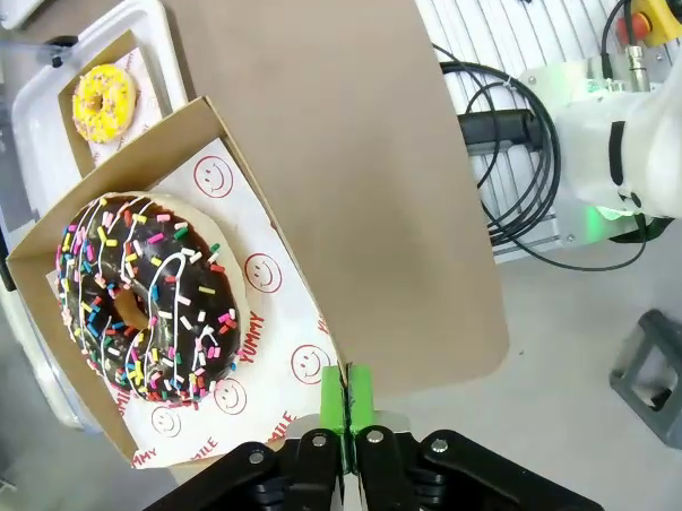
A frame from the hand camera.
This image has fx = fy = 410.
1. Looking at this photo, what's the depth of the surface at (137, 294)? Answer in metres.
0.147 metres or so.
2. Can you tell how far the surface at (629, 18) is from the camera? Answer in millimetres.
Somewhere near 356 millimetres.
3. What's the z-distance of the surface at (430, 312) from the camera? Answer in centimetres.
Approximately 41.5 centimetres.
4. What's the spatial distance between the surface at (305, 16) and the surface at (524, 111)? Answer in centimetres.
About 27.8 centimetres apart.
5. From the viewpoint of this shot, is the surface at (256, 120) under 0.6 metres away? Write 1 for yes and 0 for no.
1
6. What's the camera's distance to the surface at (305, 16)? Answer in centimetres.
Somewhere near 35.9 centimetres.
